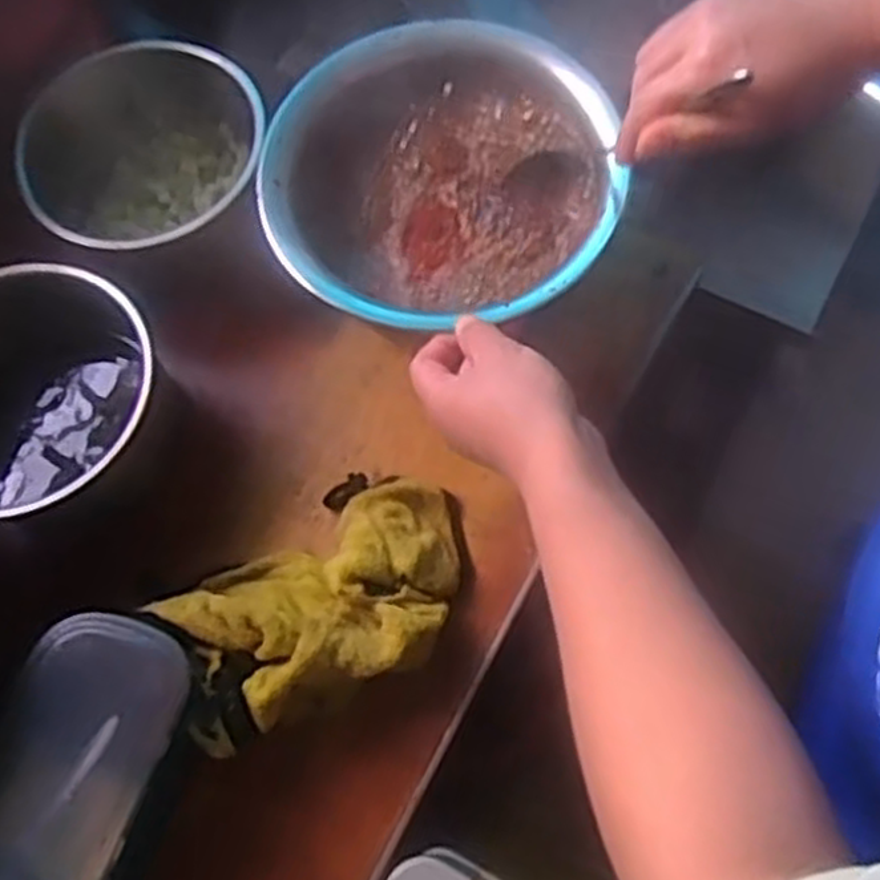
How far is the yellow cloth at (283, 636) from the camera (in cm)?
55.9
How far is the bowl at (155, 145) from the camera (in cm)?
64.5
